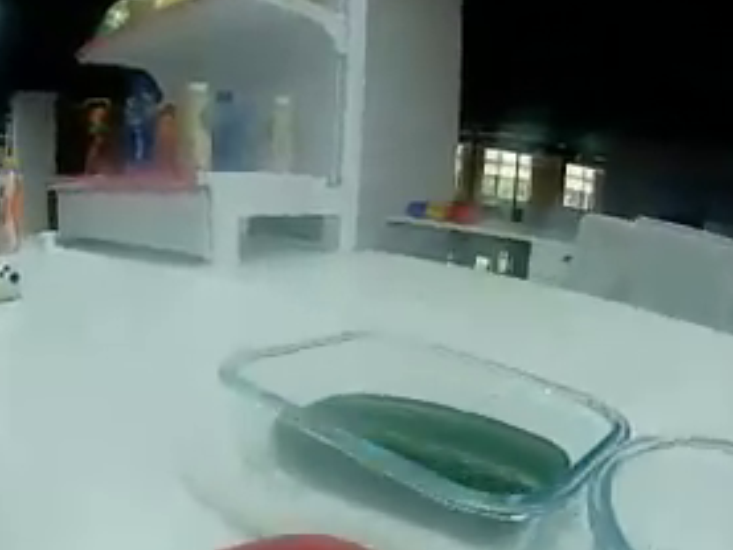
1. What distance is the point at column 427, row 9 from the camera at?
3.34 meters
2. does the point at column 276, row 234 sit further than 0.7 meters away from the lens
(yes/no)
yes
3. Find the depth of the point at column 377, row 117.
3.04 meters
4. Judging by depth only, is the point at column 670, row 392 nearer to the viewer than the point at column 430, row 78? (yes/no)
yes
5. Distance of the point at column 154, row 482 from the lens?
0.27 meters
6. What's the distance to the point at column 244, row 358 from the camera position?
0.30 meters
